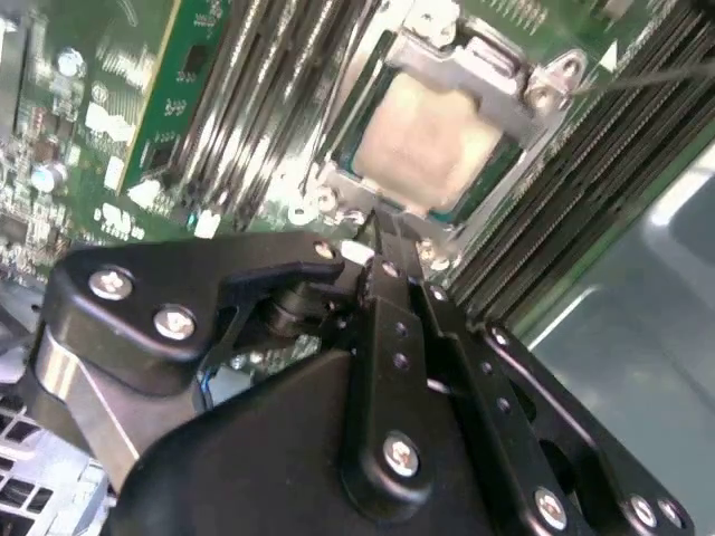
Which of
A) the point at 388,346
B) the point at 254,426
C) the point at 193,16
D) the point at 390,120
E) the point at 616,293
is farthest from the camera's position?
the point at 616,293

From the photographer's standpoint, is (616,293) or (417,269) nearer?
(417,269)

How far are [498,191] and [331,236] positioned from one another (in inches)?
2.67

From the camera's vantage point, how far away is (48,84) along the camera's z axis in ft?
0.504

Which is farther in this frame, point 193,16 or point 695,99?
point 695,99

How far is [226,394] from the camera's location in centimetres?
24.5

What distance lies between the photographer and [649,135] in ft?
0.520

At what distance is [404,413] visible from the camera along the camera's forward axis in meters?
0.070

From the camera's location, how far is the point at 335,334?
11.3 cm

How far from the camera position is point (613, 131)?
15.8 centimetres

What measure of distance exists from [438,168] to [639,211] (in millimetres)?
86

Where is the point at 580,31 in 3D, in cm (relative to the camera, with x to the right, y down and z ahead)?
(7.3, -7.6, 14.3)

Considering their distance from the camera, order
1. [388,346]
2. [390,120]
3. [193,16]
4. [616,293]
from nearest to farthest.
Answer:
[388,346] → [193,16] → [390,120] → [616,293]

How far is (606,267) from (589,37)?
3.51 inches

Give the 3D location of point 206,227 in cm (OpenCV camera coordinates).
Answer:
(-5.5, -1.4, 16.2)

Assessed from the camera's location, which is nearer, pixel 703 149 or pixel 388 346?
pixel 388 346

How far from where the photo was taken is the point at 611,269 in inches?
7.08

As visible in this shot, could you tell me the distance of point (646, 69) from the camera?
14.8cm

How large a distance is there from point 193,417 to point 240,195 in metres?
0.117

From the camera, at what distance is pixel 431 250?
0.591ft

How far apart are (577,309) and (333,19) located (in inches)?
5.85

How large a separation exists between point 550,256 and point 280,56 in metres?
0.131

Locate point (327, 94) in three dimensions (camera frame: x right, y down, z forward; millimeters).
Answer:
(-9, -59, 153)
